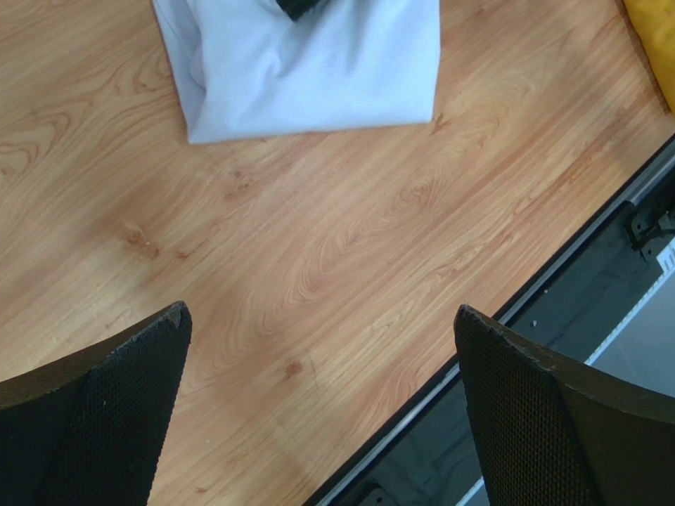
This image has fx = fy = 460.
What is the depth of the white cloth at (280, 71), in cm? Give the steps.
Physical size: about 20.5 cm
Edges: (173, 71), (436, 71)
Size in the image = 436 - 173 = 263 px
Distance from the camera = focal length * physical size / size in the image = 460 * 20.5 / 263 = 35.9 cm
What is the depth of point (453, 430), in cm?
48.8
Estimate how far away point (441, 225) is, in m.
0.445
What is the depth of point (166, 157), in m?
0.343
